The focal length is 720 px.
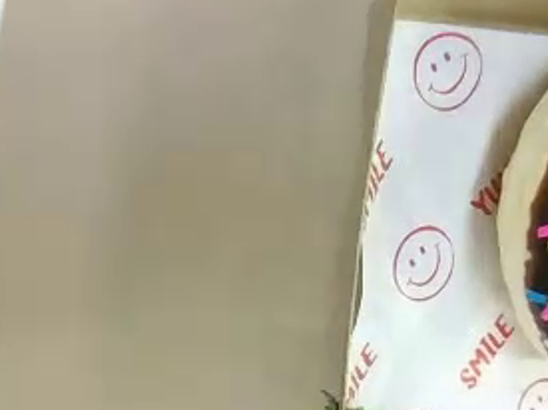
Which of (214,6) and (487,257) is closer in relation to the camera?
(487,257)

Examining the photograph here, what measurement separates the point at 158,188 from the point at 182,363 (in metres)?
0.105

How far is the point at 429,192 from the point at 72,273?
279 millimetres

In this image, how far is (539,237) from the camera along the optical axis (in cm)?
15.1

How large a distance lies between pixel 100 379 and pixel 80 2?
0.705ft

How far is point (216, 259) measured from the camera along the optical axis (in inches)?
16.48

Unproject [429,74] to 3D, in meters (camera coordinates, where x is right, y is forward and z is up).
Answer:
(0.035, 0.161, 0.030)

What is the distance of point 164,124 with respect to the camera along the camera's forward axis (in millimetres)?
402

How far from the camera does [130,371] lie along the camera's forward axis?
1.349ft

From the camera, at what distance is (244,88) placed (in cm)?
41.2

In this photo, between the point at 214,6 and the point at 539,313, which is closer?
the point at 539,313

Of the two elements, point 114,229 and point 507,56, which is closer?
point 507,56

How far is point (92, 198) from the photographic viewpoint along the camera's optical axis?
396 millimetres

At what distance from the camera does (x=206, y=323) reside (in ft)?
1.380

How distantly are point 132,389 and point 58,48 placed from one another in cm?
20.0

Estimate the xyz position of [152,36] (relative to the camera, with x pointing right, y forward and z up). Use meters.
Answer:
(-0.069, 0.395, 0.095)

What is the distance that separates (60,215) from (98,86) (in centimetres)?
7.4

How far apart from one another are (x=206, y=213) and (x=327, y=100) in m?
0.098

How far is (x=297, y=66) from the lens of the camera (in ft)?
1.373

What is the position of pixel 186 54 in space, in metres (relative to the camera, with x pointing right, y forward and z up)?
(-0.050, 0.401, 0.085)

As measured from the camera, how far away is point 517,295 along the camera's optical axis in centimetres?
16.0
